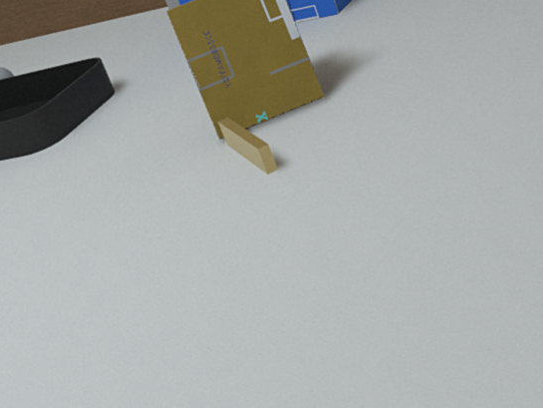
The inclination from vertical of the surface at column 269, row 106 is 20°.
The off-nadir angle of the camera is 68°.
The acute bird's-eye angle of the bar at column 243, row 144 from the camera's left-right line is 69°.
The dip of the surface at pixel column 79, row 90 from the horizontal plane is 90°.
